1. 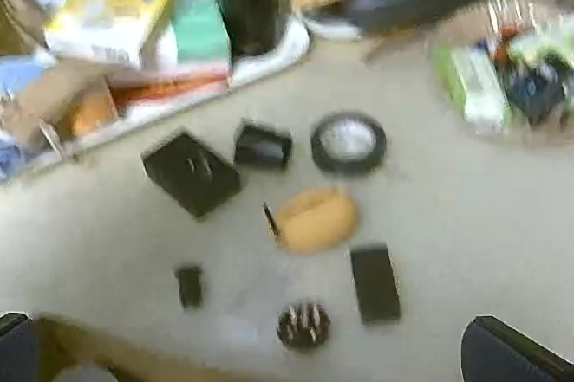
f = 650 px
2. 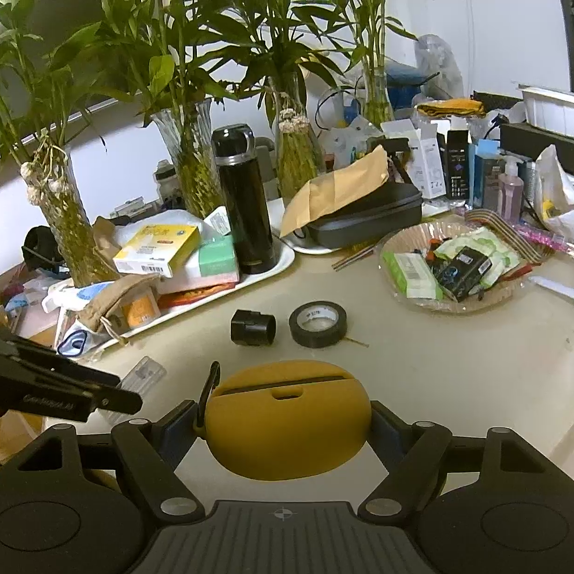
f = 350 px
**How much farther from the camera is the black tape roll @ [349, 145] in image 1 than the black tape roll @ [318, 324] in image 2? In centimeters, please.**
17.5

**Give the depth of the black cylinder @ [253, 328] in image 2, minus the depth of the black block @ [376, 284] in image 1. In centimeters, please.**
-9.4

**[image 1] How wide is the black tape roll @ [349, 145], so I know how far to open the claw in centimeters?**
7.2

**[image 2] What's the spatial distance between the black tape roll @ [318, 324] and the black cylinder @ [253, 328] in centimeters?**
8.6

